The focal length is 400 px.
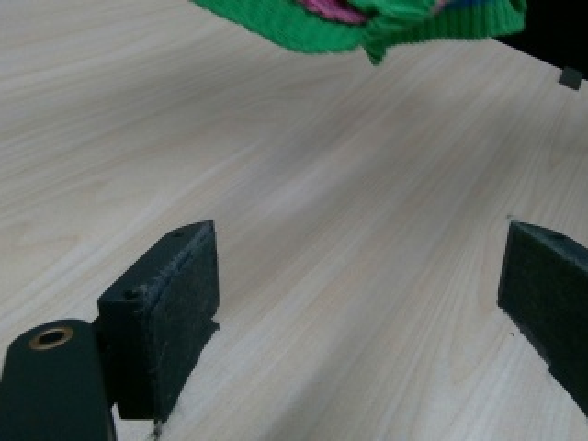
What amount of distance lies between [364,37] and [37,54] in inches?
9.71

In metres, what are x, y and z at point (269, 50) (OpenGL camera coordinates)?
(-0.020, 0.141, -0.333)

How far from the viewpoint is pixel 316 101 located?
29.1 cm

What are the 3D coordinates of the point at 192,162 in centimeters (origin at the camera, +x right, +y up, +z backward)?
(-5.7, 3.3, -23.0)

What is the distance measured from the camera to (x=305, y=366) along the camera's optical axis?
6.31 inches

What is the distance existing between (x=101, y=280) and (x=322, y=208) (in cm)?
11.1

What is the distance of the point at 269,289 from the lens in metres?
0.18

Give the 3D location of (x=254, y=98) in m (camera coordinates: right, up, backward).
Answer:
(-0.027, 0.085, -0.282)

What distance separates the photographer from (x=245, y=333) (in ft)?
0.55

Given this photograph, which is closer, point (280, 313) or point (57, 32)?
point (280, 313)

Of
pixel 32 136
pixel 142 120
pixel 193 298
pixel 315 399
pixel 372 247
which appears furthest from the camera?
pixel 142 120

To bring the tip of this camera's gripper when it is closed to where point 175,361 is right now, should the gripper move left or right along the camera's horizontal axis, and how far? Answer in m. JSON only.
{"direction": "left", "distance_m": 0.040}

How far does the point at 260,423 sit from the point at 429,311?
0.09 metres

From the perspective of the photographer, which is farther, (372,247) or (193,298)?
(372,247)

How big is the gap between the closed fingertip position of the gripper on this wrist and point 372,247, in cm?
9.7

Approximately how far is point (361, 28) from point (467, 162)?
16.4 centimetres

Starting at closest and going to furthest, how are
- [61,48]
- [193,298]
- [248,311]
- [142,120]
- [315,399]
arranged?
[193,298]
[315,399]
[248,311]
[142,120]
[61,48]

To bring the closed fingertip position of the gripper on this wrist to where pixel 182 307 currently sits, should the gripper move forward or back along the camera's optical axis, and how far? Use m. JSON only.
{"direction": "back", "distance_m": 0.035}

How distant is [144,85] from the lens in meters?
0.27

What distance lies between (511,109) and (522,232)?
0.30m

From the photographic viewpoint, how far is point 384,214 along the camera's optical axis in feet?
0.73

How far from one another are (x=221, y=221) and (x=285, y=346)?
0.07m

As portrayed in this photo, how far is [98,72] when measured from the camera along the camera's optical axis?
275 mm

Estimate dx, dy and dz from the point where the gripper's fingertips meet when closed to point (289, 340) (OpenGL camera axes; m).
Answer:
(-0.020, -0.043, -0.055)

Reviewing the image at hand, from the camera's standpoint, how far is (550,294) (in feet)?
0.25

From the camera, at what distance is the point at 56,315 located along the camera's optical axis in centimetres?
16.3

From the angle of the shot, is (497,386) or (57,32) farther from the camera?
(57,32)
